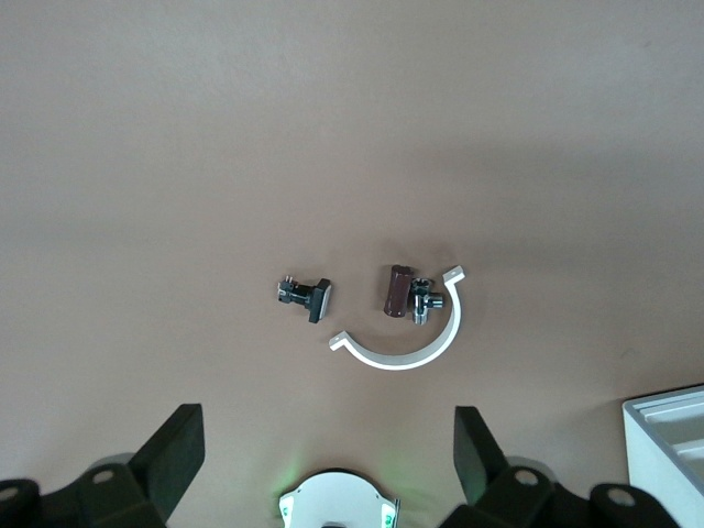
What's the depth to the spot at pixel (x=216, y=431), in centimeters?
Its depth is about 65.2 centimeters.
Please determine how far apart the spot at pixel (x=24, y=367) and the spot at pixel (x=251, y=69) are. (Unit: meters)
0.539 meters
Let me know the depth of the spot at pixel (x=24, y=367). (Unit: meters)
Somewhere near 0.616 meters.
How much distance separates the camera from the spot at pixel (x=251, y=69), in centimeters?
The spot at pixel (x=251, y=69) sits about 46.3 centimeters away.
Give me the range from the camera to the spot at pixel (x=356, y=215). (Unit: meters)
Looks like 0.521 meters.
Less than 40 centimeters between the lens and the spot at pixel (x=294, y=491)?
No.
